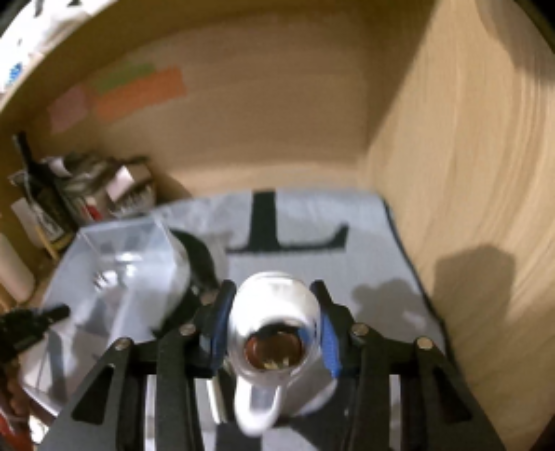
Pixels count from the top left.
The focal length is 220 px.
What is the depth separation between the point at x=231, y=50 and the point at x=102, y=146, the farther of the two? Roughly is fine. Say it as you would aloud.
eight centimetres
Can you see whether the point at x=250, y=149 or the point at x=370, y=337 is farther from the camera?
the point at x=250, y=149
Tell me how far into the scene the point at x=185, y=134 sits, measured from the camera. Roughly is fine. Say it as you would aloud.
thirty-six centimetres
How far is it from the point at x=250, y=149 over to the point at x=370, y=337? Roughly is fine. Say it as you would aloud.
thirty-seven centimetres
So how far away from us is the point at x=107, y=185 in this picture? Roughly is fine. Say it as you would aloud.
thirty-three centimetres
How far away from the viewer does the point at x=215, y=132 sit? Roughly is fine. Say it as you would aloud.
thirty-six centimetres
